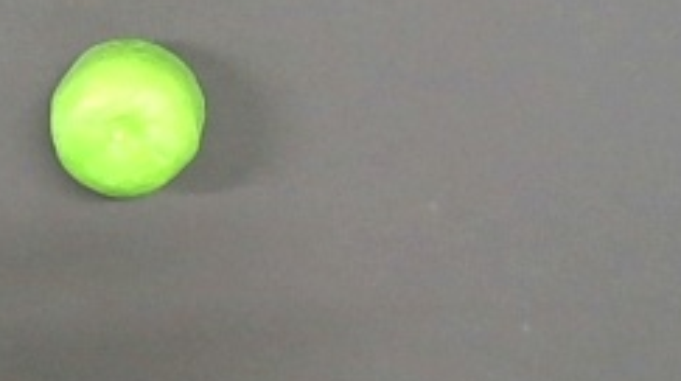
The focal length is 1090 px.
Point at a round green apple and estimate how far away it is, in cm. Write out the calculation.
Location: (127, 121)
Edges: (70, 176), (183, 63)
Apparent span = √((183 − 70)² + (176 − 63)²) = 160 px
Actual span ≈ 7.8 cm
Depth = focal length × actual span ÷ apparent span = 1090 × 7.8 ÷ 160 = 53.1 cm
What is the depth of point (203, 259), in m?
0.596
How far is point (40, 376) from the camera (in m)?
0.610
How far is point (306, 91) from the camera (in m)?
0.577
